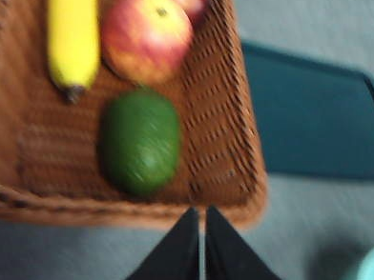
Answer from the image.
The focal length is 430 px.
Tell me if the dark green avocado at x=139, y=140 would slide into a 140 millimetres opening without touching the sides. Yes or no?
yes
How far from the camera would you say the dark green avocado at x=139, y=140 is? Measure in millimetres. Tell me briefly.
284 millimetres, roughly.
